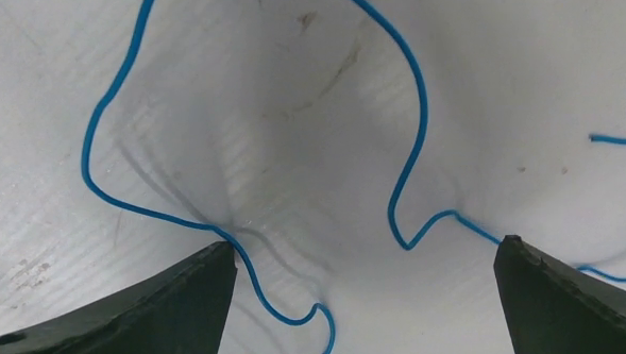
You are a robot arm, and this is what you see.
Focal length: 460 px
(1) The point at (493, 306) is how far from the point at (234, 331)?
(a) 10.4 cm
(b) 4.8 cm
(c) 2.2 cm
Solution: a
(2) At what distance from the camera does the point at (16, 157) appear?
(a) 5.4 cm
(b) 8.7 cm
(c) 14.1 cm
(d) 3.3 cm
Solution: c
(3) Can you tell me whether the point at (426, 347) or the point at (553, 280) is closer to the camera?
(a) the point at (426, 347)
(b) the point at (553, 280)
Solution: b
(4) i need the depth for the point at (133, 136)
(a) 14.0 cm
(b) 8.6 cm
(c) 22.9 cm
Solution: a
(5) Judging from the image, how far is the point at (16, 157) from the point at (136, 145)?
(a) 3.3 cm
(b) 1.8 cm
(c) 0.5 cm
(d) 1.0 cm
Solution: a
